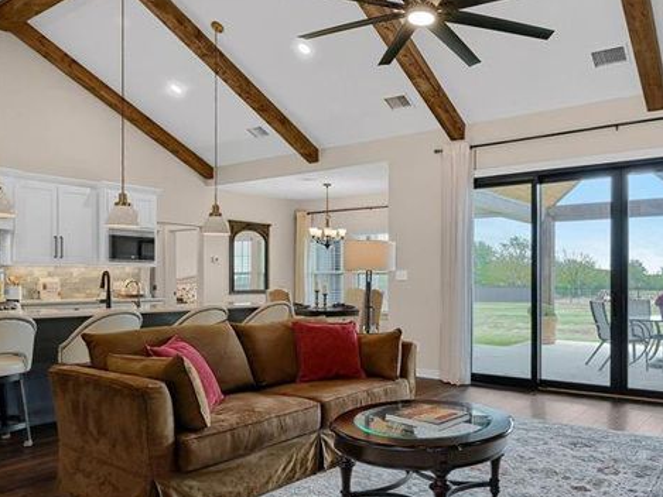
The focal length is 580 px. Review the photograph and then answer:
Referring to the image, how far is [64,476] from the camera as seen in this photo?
130 inches

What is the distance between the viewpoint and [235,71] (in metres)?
7.25

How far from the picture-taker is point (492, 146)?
6.17 m

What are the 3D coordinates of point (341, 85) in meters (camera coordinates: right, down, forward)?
(0.16, -1.82, 6.70)

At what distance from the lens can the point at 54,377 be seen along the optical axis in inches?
133

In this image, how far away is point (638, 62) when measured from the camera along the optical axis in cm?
463

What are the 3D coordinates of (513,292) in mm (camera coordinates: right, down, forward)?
(2063, 502, 6250)

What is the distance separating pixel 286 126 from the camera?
7.70 meters

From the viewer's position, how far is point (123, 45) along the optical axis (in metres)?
7.48

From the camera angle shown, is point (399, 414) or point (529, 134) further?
point (529, 134)

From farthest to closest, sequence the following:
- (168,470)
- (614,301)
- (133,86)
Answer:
(133,86) > (614,301) > (168,470)

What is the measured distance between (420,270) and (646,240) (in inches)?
99.7

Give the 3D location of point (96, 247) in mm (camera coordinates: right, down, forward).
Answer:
(-2929, 21, 8108)

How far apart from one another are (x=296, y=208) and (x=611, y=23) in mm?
7097

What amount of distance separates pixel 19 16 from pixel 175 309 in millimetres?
3795

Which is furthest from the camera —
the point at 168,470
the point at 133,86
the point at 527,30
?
the point at 133,86

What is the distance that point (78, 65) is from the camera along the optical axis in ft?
27.0

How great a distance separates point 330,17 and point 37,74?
4.17 meters

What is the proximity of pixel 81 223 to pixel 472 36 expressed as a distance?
5395mm

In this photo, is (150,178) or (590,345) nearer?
(590,345)

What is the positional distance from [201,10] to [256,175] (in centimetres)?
283

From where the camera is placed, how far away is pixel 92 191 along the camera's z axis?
321 inches

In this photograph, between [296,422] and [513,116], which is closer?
[296,422]
